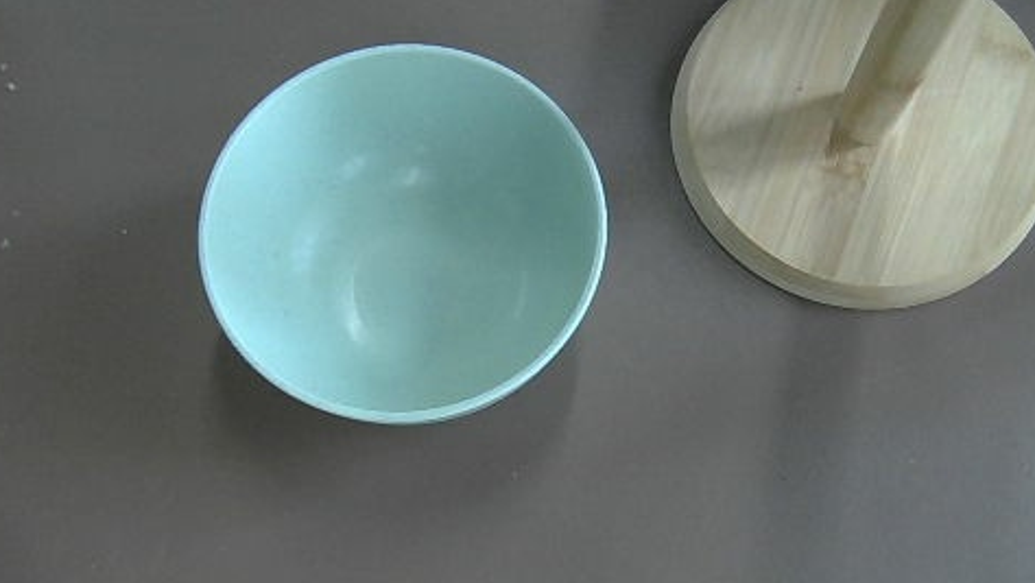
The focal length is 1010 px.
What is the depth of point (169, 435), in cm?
37.5
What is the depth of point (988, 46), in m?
0.398
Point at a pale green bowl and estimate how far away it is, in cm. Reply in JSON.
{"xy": [405, 210], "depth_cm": 38.2}
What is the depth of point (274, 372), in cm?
32.3
